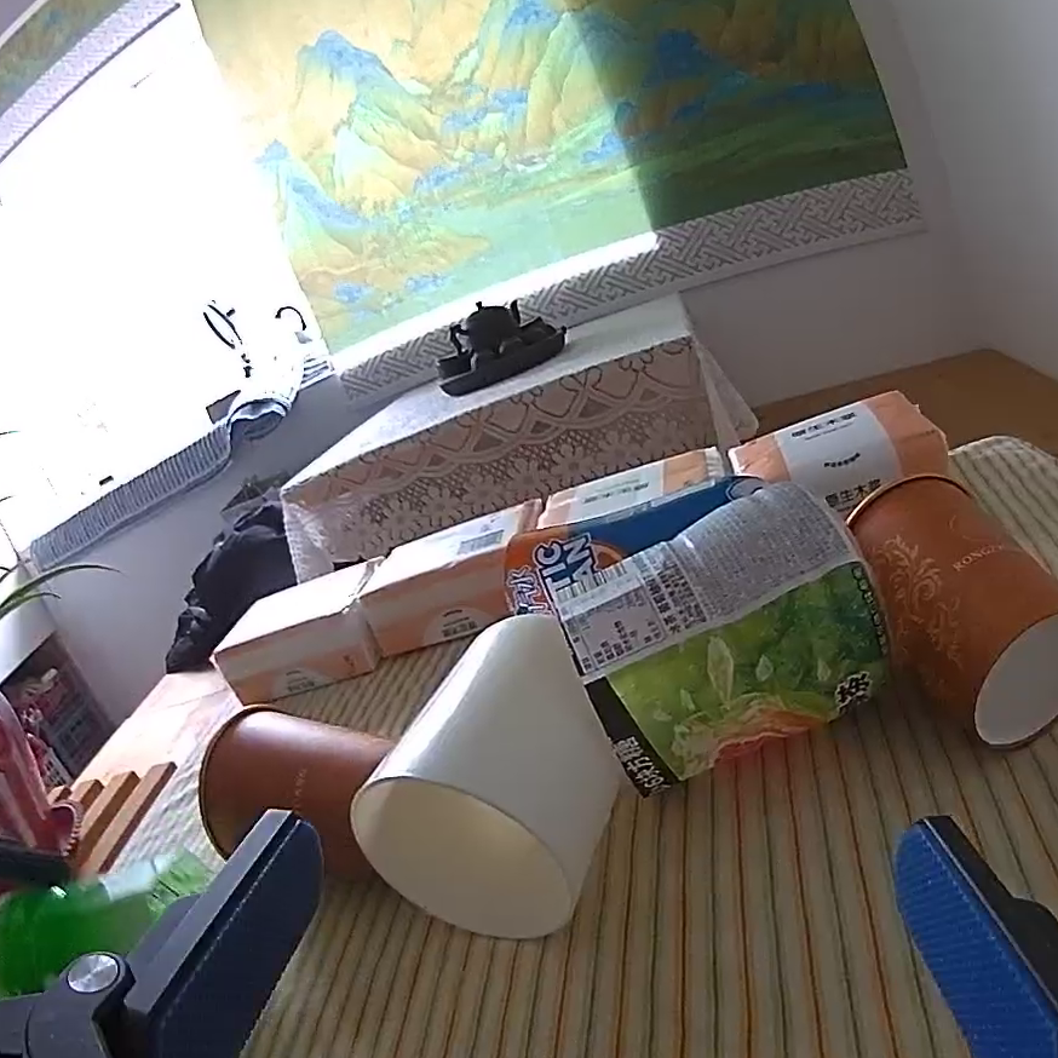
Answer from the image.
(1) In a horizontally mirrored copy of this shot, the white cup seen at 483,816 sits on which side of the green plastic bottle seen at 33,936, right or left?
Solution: left
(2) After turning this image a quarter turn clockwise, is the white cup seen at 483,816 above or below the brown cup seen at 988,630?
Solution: above
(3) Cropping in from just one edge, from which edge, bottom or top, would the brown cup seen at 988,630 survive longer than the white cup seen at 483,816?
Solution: bottom
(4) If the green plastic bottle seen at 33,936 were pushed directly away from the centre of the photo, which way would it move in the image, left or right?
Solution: left
